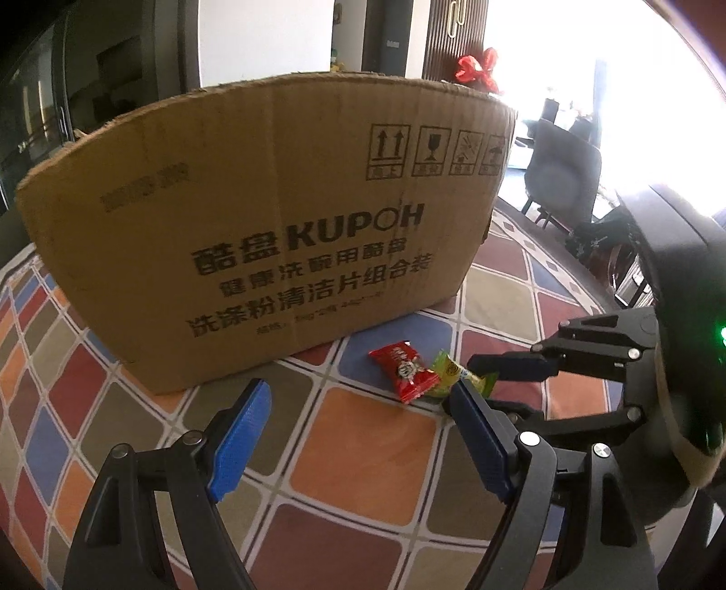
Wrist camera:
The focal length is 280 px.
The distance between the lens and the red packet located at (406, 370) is 156 millimetres.
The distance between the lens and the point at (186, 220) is 79 millimetres.
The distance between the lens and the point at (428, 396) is 162 millimetres.
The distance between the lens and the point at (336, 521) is 112 millimetres.
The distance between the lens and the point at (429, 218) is 130 millimetres.
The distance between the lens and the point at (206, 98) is 53 millimetres.
